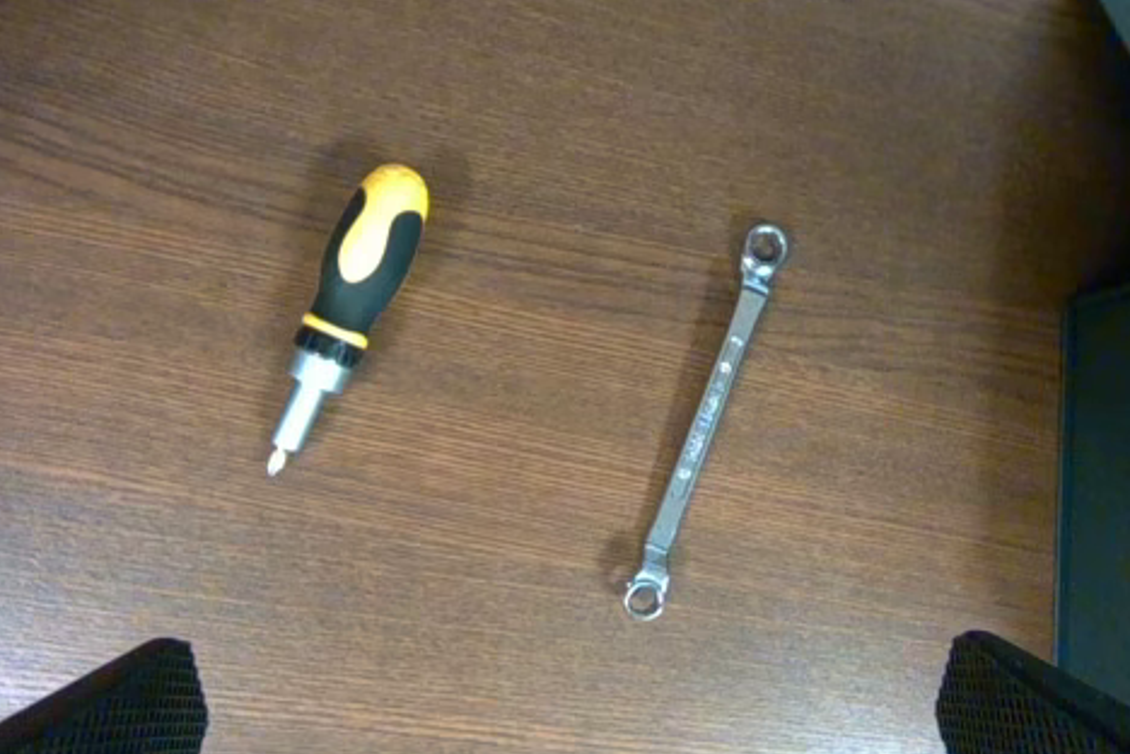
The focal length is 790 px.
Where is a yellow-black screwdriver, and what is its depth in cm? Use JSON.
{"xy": [356, 303], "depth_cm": 27.6}
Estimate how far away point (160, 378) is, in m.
0.29
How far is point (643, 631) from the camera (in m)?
0.31
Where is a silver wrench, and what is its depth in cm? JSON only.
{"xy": [703, 424], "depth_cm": 31.0}
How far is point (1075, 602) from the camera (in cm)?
32.3
